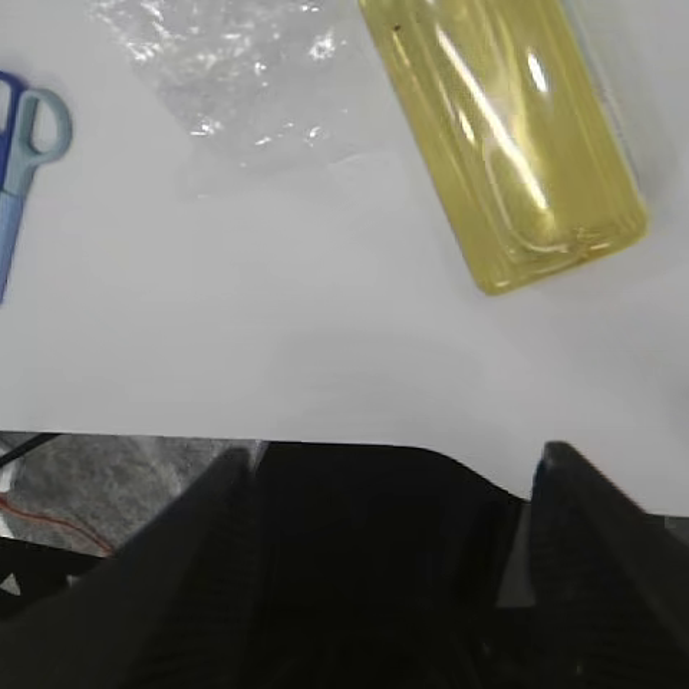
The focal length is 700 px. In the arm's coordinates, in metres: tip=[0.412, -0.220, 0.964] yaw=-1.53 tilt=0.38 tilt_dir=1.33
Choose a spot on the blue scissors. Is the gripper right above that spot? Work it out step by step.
Blue scissors: at (15, 157)
Going straight down, the gripper lands at: (517, 284)
Offset right in the picture ≈ -0.252 m
Offset up in the picture ≈ 0.027 m
Picture right, in the arm's axes = (cos(yaw), sin(yaw)) = (cos(-1.53), sin(-1.53)) = (0.041, -0.999)
Picture up, in the arm's axes = (-sin(yaw), cos(yaw)) = (0.999, 0.041)
Move = offset right × picture right + offset up × picture up = -0.252 × (0.041, -0.999) + 0.027 × (0.999, 0.041) = (0.017, 0.253) m
New position = tip + move = (0.412, -0.220) + (0.017, 0.253) = (0.429, 0.033) m
Length of the move = √(0.017² + 0.253²) = 0.254 m
Lined up (within 0.02 m)? 0.254 ≥ 0.02, so no
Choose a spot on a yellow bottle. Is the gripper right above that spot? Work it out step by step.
Yellow bottle: at (490, 78)
Going straight down, the gripper lands at: (517, 284)
Offset right in the picture ≈ -0.012 m
Offset up in the picture ≈ 0.064 m
Picture right, in the arm's axes = (cos(yaw), sin(yaw)) = (cos(-1.53), sin(-1.53)) = (0.041, -0.999)
Picture up, in the arm's axes = (-sin(yaw), cos(yaw)) = (0.999, 0.041)
Move = offset right × picture right + offset up × picture up = -0.012 × (0.041, -0.999) + 0.064 × (0.999, 0.041) = (0.063, 0.015) m
New position = tip + move = (0.412, -0.220) + (0.063, 0.015) = (0.475, -0.205) m
Length of the move = √(0.063² + 0.015²) = 0.065 m
Lined up (within 0.02 m)? 0.065 ≥ 0.02, so no
